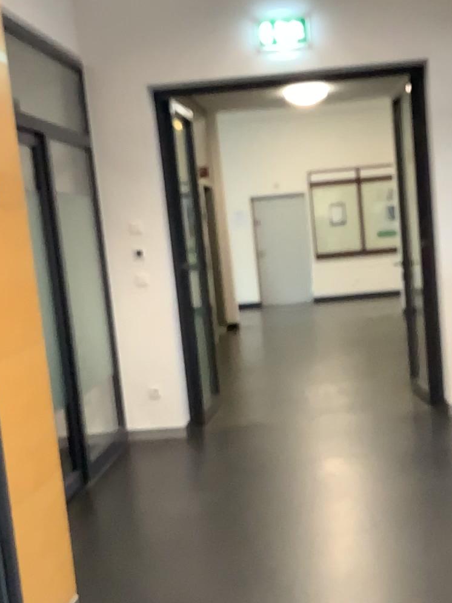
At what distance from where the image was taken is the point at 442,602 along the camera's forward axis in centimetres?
347

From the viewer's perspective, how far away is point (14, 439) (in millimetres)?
3382

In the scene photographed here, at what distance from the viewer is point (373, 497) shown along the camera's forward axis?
16.0 feet

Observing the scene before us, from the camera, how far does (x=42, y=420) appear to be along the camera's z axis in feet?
11.9

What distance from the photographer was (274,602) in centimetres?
366

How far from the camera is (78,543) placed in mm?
4676
